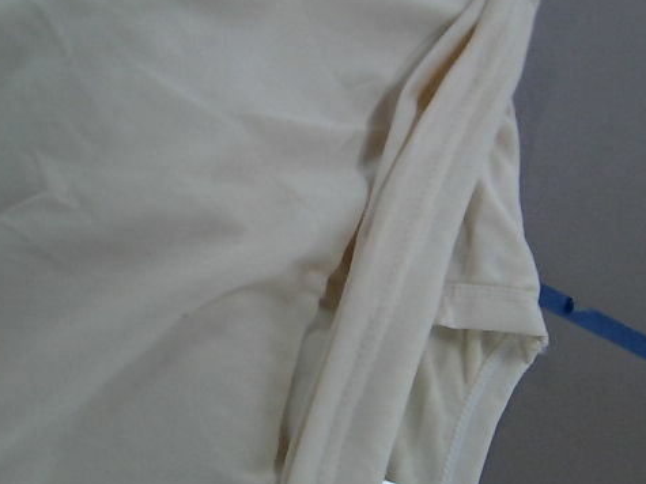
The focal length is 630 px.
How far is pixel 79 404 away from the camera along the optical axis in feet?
0.648

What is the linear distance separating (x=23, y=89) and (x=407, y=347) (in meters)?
0.166

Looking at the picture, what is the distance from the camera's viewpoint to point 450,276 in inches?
9.63

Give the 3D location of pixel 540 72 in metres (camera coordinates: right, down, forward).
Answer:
(0.099, -0.077, 0.296)

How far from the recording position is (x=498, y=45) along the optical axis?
10.60 inches

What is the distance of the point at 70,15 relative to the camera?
229 mm

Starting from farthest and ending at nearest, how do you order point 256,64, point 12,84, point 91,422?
1. point 256,64
2. point 12,84
3. point 91,422

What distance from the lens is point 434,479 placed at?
232 millimetres

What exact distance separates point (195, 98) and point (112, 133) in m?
0.033

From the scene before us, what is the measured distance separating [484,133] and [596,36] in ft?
0.314

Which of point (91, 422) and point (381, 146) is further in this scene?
point (381, 146)

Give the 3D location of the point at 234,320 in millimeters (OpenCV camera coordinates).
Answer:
(-31, 27, 216)

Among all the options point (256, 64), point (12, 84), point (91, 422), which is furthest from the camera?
point (256, 64)

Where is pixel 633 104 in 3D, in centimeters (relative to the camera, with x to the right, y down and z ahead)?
(14.5, -6.5, 30.7)

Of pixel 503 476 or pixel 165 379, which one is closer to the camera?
pixel 165 379

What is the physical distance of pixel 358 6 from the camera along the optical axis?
0.261 metres

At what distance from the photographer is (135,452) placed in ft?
0.647

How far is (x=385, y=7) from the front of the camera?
26.5cm

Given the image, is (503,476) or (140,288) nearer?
(140,288)

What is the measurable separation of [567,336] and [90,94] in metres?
0.211

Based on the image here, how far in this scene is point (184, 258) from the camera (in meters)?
0.213

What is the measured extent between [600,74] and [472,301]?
0.139 meters

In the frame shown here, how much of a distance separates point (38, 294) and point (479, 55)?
0.635 ft
